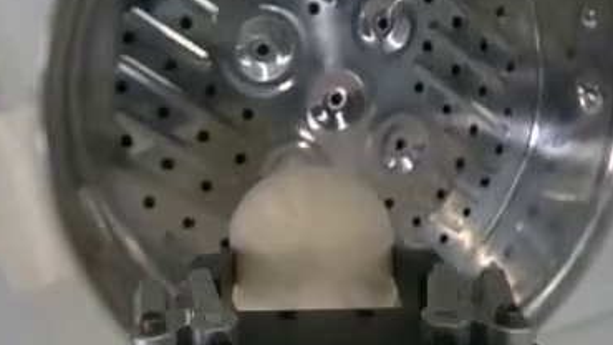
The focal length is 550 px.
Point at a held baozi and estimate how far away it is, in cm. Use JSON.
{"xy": [307, 236], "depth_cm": 23.5}
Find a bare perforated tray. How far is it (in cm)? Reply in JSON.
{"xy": [348, 62], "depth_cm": 31.5}
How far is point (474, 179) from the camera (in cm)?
35.1
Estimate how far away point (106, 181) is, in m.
0.283
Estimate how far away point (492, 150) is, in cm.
35.3
